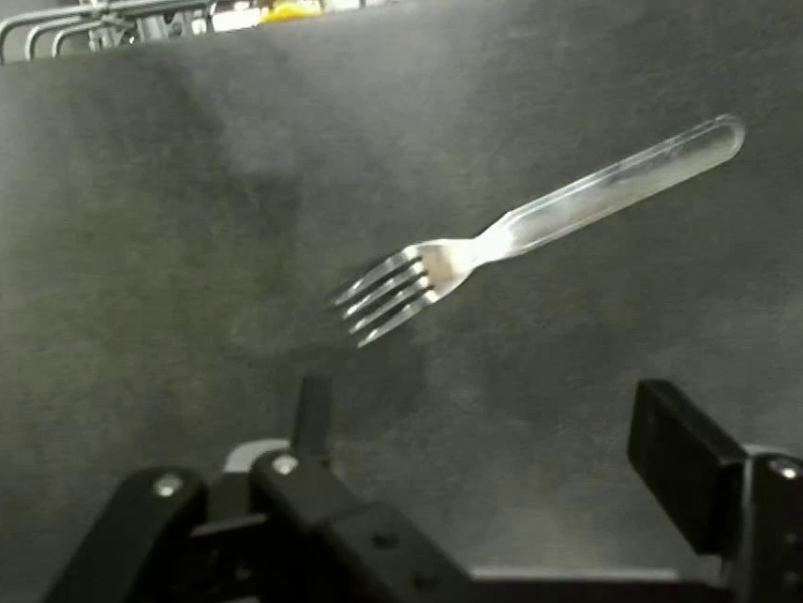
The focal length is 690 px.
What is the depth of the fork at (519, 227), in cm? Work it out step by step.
Actual size ≈ 17.5 cm
Edge pixels: (341, 319), (737, 117)
Size in the image = √((737 - 341)² + (319 - 117)²) = 445 px
Depth = focal length · actual size / size in the image = 690 · 17.5 / 445 = 27.1 cm
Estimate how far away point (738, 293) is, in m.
0.30
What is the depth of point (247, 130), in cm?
23.7
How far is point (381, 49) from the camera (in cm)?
23.6
